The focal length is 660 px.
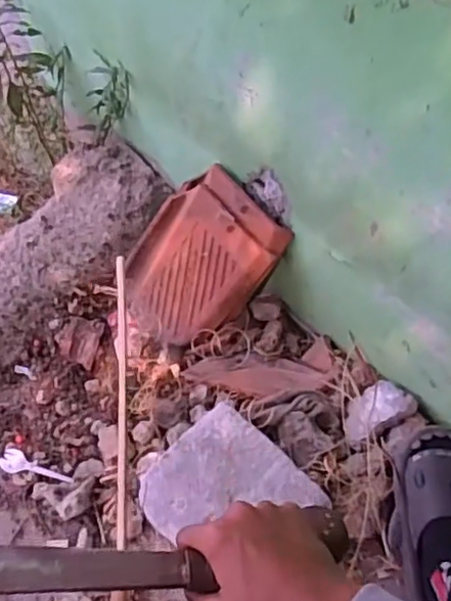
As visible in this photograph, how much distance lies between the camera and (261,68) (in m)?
0.883

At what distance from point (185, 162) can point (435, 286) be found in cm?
54.7

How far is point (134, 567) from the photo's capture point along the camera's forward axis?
1.562 feet

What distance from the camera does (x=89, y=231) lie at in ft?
4.185

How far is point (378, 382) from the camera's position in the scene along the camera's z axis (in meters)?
1.042

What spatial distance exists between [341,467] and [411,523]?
0.120 metres

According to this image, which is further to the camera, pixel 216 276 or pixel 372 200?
pixel 216 276

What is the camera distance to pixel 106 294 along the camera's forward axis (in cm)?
123.1

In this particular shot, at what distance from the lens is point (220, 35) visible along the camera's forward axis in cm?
91.6

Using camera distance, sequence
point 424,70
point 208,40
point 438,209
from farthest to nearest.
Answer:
point 208,40
point 438,209
point 424,70

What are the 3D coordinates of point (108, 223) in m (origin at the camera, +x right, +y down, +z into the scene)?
(-0.229, -0.151, 1.280)

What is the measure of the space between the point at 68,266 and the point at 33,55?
18.95 inches

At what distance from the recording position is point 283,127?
91.2 cm

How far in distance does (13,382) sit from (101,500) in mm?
298

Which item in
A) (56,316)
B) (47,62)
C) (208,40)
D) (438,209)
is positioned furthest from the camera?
(47,62)

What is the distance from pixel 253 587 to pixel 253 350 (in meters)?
0.712

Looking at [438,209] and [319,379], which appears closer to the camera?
[438,209]

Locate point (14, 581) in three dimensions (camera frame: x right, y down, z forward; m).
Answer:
(-0.146, 0.195, 0.450)

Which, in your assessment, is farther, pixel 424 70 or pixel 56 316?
pixel 56 316

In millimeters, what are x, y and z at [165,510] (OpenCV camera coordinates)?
(-86, 297, 927)

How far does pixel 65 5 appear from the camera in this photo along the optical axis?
49.30 inches

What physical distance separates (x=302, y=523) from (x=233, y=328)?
0.688 meters

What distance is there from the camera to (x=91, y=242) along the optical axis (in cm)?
126.8
